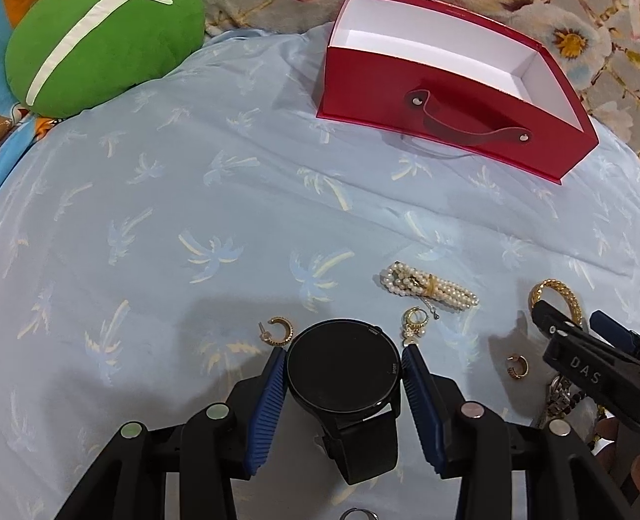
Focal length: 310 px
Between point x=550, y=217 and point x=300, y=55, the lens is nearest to point x=550, y=217.
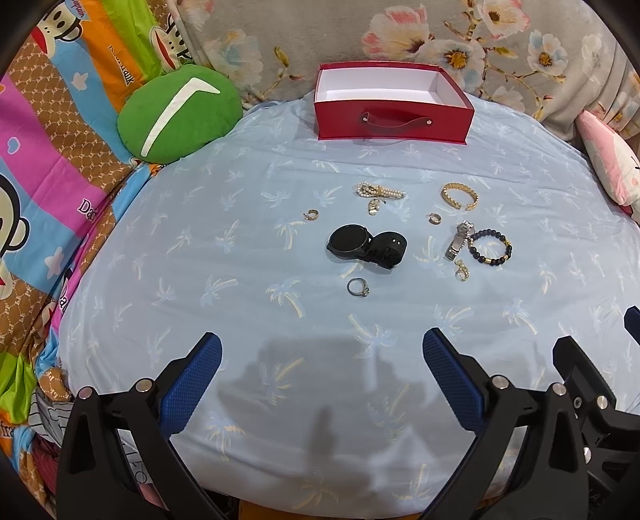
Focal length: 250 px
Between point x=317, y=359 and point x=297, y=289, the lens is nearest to point x=317, y=359.
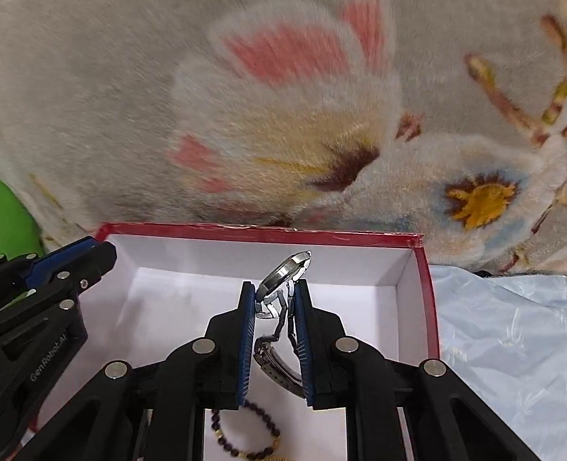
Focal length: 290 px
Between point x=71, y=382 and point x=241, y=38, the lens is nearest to point x=241, y=38.
